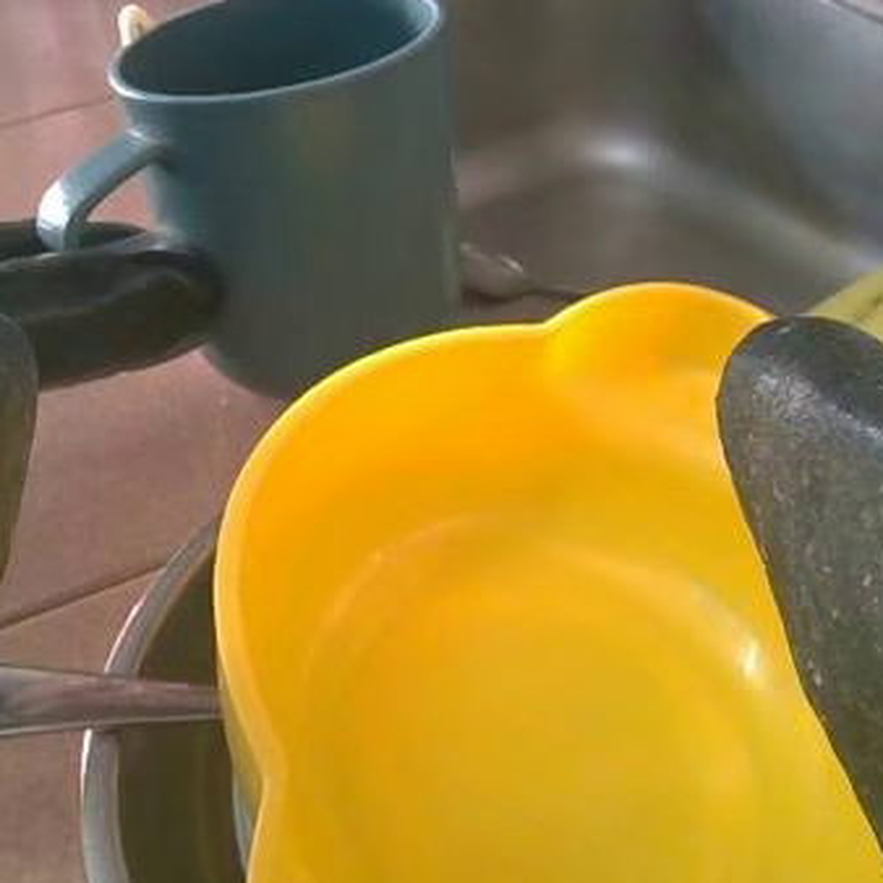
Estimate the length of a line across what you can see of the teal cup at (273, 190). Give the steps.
Actual size ≈ 10.0 cm
Edges: (44, 198), (454, 184)
Size in pixels = √((454 − 44)² + (198 − 184)²) = 410 px
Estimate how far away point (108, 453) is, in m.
0.291
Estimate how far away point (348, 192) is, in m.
0.241
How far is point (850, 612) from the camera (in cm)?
7.6
